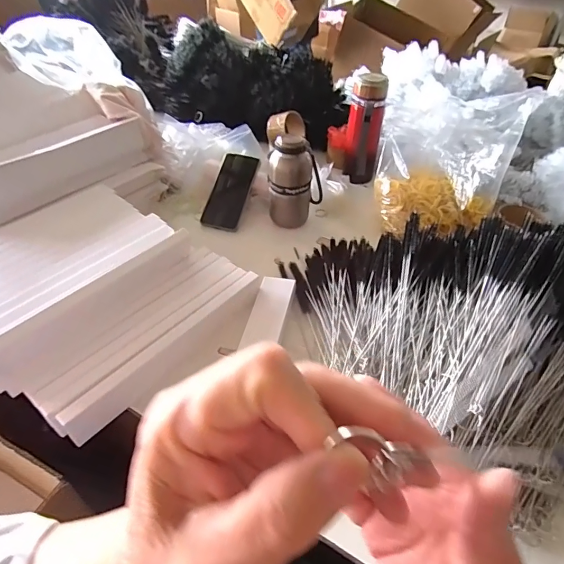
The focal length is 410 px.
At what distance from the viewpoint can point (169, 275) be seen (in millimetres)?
601

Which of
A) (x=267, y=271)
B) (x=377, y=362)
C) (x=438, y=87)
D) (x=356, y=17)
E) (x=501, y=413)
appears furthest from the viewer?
(x=356, y=17)

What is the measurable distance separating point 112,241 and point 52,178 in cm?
18.9

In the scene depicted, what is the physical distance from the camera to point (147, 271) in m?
0.566

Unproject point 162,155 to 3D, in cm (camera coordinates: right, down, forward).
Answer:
(-23.7, -25.2, 81.1)

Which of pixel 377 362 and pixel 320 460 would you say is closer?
pixel 320 460

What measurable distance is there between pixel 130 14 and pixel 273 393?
1.511 metres

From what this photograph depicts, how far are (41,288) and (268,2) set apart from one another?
1.717 metres

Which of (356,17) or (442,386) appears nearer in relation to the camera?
(442,386)

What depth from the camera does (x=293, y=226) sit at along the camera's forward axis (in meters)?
0.761

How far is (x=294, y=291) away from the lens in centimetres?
62.3

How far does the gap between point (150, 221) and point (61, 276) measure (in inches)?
5.76

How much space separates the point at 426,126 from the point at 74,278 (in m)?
0.709

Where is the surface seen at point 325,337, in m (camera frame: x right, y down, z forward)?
(0.059, 0.076, 0.551)

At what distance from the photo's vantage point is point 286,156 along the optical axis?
0.674m

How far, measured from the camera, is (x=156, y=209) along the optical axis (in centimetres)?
78.3

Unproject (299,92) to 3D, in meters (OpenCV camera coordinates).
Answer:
(0.040, -0.420, 0.900)

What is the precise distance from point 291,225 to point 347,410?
62.8 cm

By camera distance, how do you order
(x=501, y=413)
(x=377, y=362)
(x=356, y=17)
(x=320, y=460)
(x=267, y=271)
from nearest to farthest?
1. (x=320, y=460)
2. (x=501, y=413)
3. (x=377, y=362)
4. (x=267, y=271)
5. (x=356, y=17)

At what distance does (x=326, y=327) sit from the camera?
55.7 centimetres

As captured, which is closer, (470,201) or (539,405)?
(539,405)

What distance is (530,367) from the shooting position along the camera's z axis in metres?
0.440

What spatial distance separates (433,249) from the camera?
1.860ft
